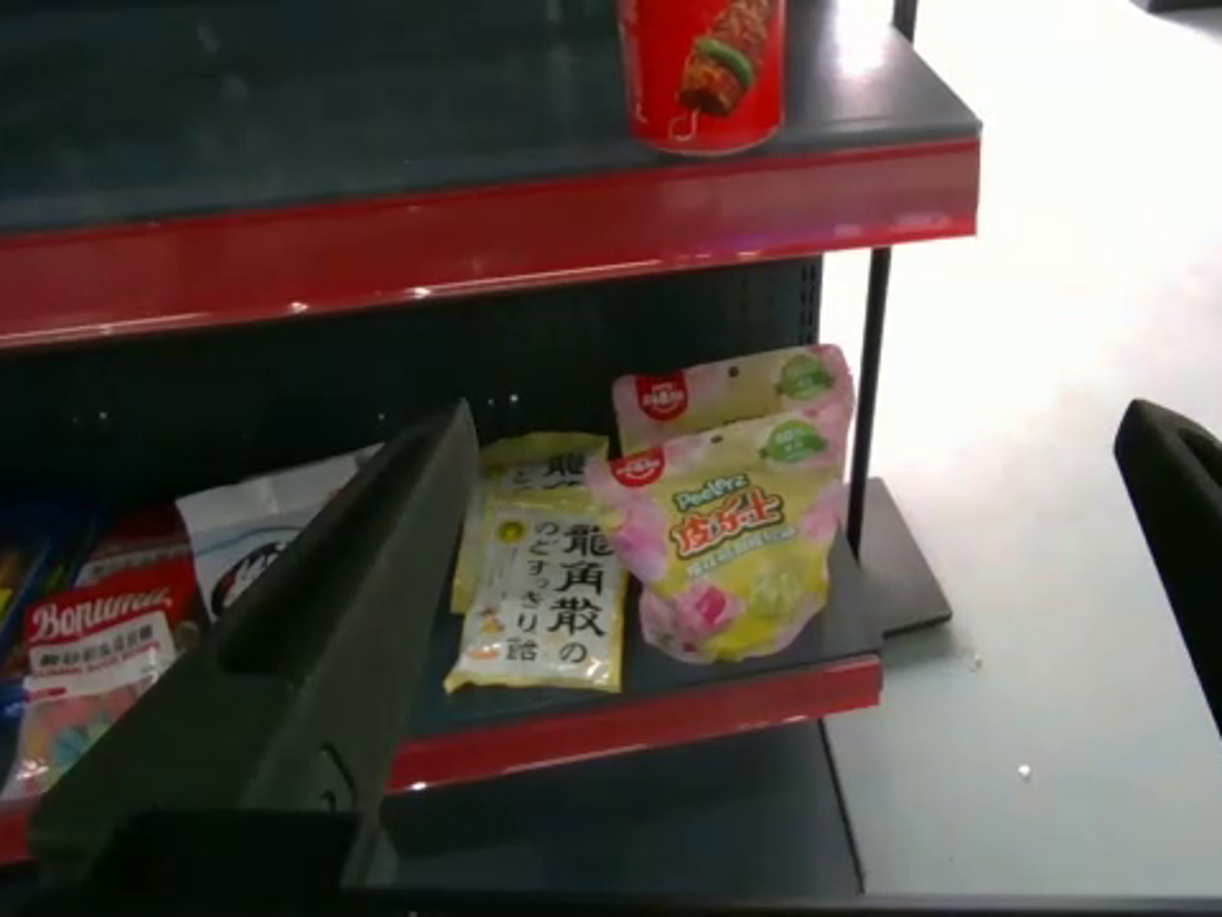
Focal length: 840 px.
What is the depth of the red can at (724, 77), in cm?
32.5
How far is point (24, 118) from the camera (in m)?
0.382
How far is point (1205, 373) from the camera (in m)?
1.729
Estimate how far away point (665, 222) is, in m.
0.334
